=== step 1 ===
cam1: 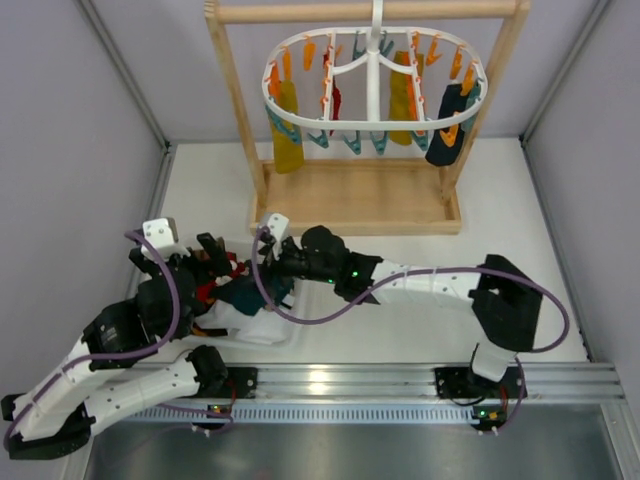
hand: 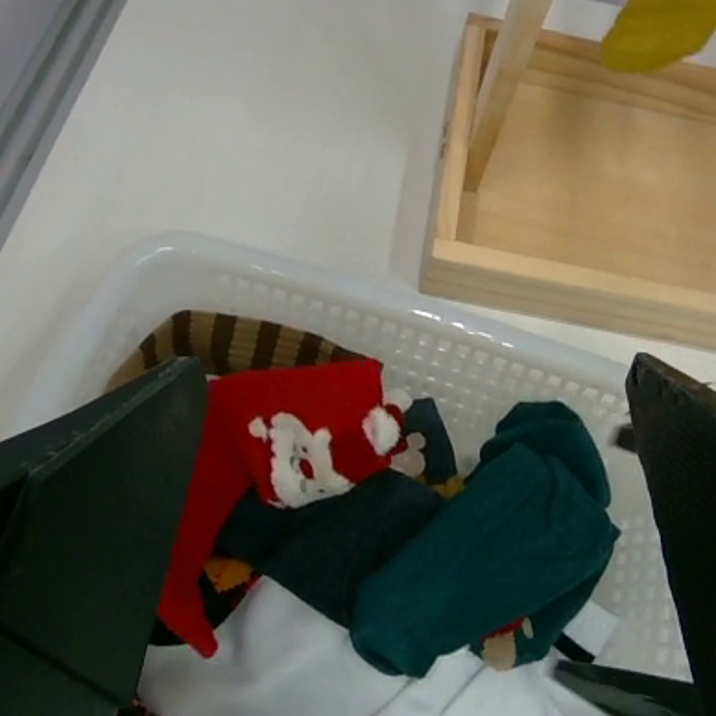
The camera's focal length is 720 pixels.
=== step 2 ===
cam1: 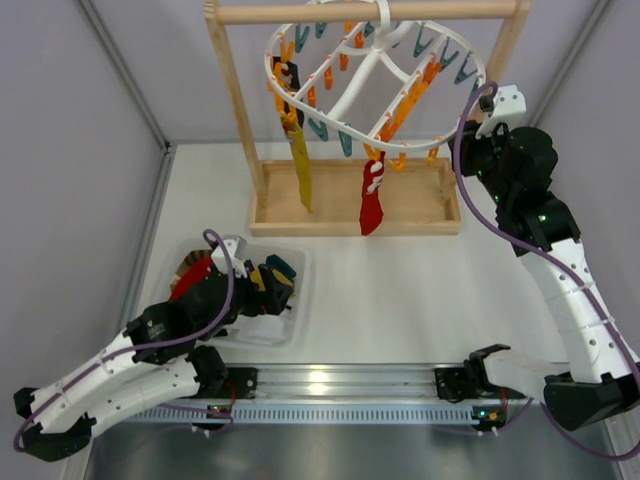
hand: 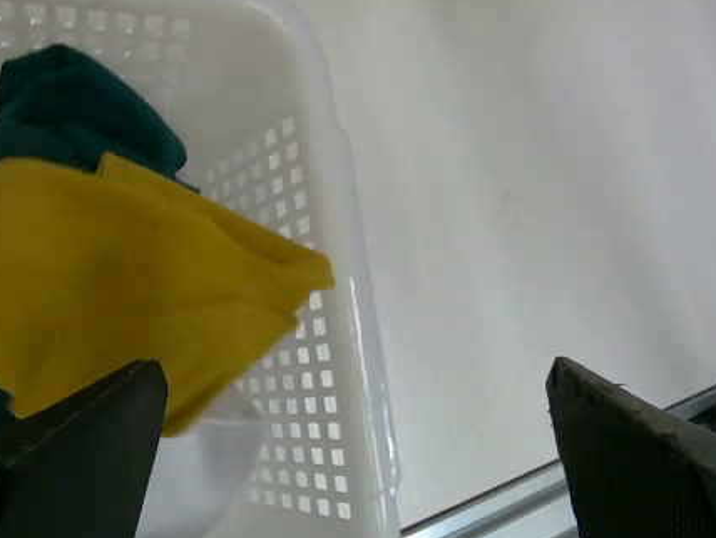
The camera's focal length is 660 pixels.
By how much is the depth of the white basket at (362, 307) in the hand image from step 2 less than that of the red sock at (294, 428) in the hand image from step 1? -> 102mm.
